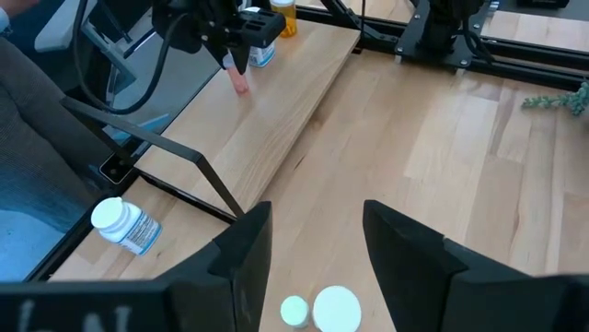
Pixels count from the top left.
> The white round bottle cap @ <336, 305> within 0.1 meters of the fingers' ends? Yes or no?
No.
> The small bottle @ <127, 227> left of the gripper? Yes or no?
Yes.
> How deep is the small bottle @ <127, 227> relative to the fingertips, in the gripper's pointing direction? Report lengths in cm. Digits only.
21.7
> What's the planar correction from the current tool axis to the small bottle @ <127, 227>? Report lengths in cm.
left 21.5 and down 14.5
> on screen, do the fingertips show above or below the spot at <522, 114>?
Below.
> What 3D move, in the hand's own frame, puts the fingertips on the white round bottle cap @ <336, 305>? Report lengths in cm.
right 3.0, down 16.9 and forward 12.0
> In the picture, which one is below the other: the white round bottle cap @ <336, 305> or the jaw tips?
The white round bottle cap @ <336, 305>.
